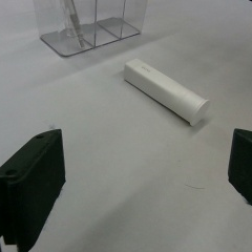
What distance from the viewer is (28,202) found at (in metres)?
0.067

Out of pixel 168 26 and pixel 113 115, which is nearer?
pixel 113 115

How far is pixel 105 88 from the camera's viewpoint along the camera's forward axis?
23.0 centimetres

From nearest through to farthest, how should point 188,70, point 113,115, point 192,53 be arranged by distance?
point 113,115 < point 188,70 < point 192,53

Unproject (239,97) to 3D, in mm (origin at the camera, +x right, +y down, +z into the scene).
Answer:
(124, -32, 247)

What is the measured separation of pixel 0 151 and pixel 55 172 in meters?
0.104

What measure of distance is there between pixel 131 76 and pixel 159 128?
6.4 cm

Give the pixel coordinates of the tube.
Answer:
(166,90)

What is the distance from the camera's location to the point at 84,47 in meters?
0.264

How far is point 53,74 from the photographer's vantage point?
236 mm

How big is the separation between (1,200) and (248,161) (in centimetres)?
8.3

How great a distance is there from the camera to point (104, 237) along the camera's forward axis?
0.445 feet

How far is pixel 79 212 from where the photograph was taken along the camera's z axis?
0.144m

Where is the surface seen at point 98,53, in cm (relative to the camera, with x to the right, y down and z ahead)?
(-3.3, -8.7, 27.3)

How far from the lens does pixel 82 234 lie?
136mm

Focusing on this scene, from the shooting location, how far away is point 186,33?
34.1cm

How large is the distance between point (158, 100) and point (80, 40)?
11.3 cm
